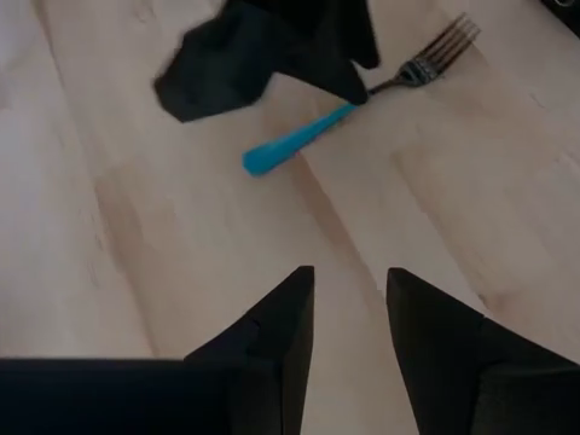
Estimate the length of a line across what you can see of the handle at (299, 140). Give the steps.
Physical size ≈ 7.1 cm
Edge pixels: (246, 167), (340, 120)
Apparent size = √((340 − 246)² + (167 − 120)²) = 105 px
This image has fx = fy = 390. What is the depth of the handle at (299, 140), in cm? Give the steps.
Distance = focal length × physical size ÷ apparent size = 390 × 7.1 ÷ 105 = 26.4 cm
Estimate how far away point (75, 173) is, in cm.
28.3
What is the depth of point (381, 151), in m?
0.253
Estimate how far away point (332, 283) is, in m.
0.232
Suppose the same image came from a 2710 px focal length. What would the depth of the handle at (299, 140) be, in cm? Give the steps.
Distance = focal length × physical size ÷ apparent size = 2710 × 7.1 ÷ 105 = 183.2 cm
